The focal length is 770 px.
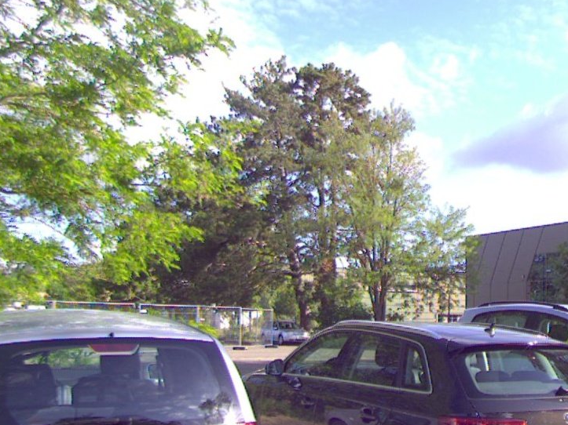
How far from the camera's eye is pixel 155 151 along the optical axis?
10.1 meters

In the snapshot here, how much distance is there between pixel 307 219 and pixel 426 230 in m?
7.32

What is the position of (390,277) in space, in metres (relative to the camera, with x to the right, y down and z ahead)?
(7.02, 4.05, 49.85)

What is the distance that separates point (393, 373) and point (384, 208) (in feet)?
131

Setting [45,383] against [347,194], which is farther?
[347,194]

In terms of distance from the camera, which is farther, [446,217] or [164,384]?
[446,217]

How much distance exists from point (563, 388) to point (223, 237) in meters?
45.1

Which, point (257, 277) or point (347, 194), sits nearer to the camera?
point (347, 194)

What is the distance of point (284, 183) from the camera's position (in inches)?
2010

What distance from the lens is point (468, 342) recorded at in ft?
15.3

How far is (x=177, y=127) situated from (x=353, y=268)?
36.4m

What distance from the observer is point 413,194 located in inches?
1824

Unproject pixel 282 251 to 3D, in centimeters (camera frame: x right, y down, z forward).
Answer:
(3, 243, 5047)

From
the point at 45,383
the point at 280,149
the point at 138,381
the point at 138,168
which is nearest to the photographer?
the point at 45,383

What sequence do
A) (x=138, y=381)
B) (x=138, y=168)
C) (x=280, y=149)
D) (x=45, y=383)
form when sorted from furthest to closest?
(x=280, y=149)
(x=138, y=168)
(x=138, y=381)
(x=45, y=383)

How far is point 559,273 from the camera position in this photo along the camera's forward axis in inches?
1938

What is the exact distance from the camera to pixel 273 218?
50283mm

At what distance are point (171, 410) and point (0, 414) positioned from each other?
2.53 feet

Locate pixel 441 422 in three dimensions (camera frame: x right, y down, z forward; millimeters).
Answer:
(929, 1187, 4403)

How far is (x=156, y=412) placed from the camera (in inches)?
153

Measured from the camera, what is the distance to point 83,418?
12.7ft

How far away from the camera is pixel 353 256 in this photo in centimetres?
5537

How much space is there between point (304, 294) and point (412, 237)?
25.3ft
